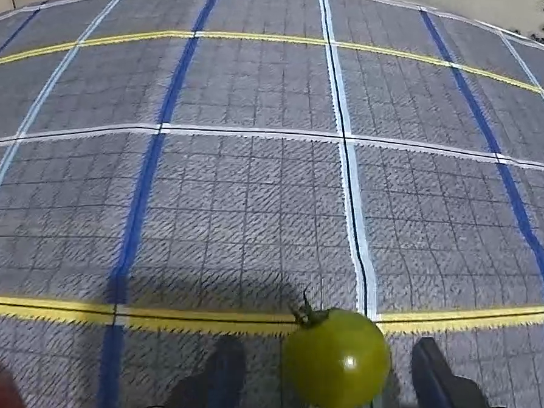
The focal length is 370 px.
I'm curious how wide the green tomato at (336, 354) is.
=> Around 3.6 cm, I'd say.
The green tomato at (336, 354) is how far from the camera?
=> About 11.2 cm from the camera.
